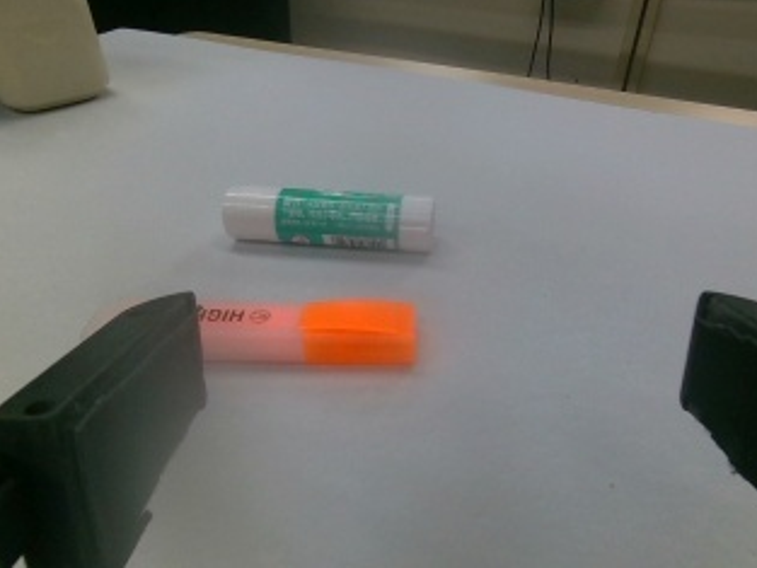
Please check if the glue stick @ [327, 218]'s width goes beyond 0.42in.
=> yes
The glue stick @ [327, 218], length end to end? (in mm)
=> around 96mm
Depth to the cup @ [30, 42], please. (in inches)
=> around 14.6in
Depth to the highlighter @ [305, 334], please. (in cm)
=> around 18.3cm
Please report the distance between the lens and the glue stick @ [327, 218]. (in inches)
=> around 9.2in
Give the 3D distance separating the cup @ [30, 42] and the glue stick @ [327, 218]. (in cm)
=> around 30.1cm
